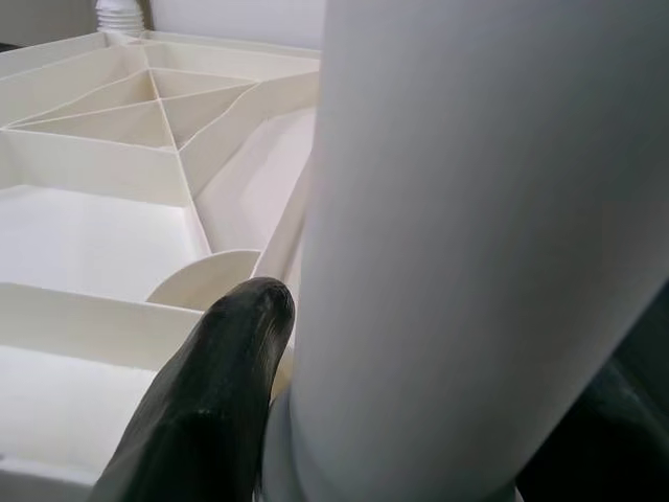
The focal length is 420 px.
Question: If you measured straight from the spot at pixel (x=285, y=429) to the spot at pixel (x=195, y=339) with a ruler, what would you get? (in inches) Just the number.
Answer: 0.8

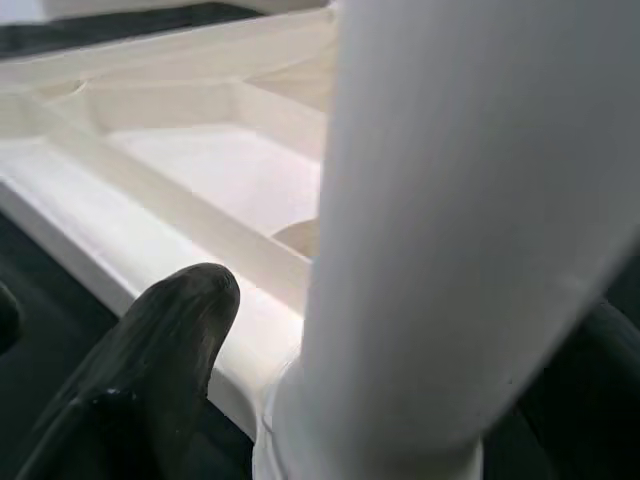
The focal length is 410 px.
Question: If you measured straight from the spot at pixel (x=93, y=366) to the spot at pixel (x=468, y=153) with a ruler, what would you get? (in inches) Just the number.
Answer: 2.6

